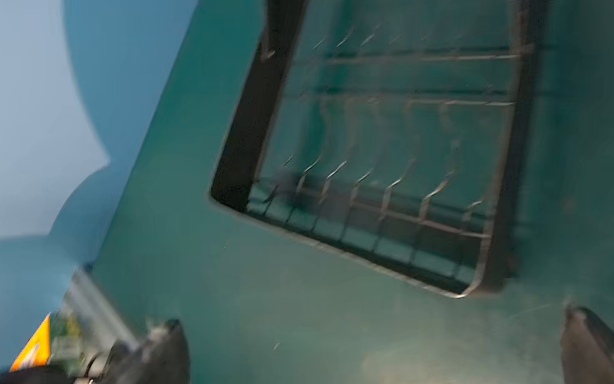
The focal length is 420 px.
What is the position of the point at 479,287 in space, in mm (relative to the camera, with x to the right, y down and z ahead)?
(99, 49, 242)

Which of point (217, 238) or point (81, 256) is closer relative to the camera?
point (217, 238)

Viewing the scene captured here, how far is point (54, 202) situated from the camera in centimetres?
74.2

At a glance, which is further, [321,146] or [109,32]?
[109,32]

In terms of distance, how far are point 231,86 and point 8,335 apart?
0.506m

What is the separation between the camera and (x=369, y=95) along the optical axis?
1.342 feet

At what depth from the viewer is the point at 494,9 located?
0.326 meters

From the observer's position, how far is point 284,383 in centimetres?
42.7

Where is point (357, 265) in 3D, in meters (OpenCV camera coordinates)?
(0.048, 0.057, 0.389)

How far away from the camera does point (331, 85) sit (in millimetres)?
451

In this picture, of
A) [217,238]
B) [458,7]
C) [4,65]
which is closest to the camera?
[458,7]

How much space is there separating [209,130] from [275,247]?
8.84 inches

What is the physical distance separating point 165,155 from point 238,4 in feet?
0.816

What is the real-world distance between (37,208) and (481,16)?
70.8 cm

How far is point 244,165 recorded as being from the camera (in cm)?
46.0

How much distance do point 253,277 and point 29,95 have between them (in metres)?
0.462

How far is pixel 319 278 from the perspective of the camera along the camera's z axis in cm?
41.7

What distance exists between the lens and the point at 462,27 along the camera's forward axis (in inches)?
13.58

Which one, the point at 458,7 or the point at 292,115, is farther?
the point at 292,115

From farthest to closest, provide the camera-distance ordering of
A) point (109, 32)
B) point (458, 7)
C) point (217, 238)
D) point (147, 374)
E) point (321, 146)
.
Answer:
1. point (109, 32)
2. point (217, 238)
3. point (321, 146)
4. point (458, 7)
5. point (147, 374)

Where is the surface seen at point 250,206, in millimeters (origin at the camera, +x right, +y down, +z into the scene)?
(-59, 9, 494)

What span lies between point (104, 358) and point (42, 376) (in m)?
0.179

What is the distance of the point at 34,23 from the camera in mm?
647
